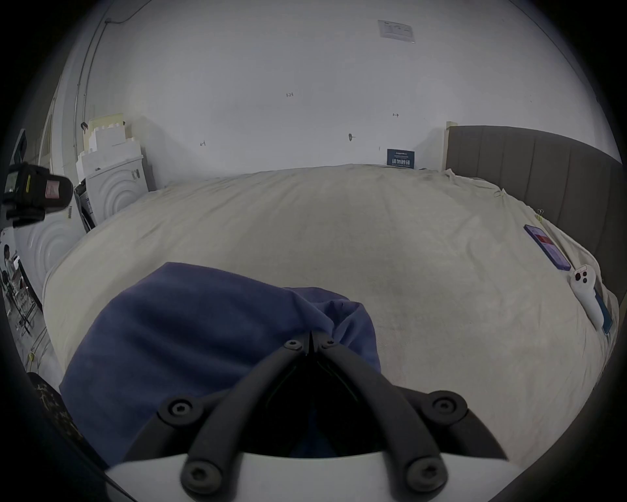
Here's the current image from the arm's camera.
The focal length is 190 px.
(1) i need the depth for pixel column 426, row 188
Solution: roughly 468 mm
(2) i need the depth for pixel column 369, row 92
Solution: roughly 762 mm
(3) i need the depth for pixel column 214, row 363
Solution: roughly 97 mm
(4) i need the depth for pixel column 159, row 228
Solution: roughly 336 mm
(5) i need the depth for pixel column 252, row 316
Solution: roughly 111 mm
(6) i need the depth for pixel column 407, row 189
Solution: roughly 456 mm
